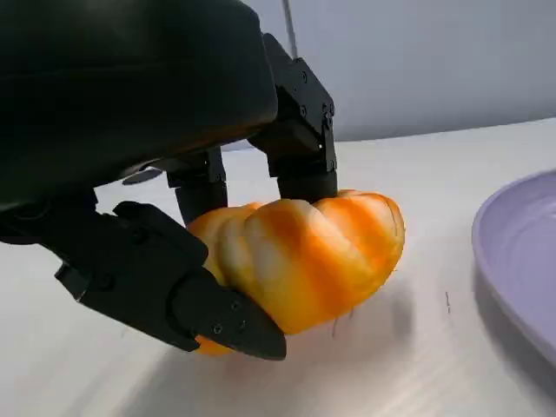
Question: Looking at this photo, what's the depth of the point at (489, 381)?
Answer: 12.3 cm

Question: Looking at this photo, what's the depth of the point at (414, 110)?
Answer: 39.5 cm

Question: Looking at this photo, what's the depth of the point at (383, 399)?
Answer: 12.5 cm

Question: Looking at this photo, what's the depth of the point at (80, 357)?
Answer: 17.7 cm

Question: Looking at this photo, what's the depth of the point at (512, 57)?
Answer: 34.2 cm

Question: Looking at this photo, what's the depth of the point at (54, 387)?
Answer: 16.3 cm

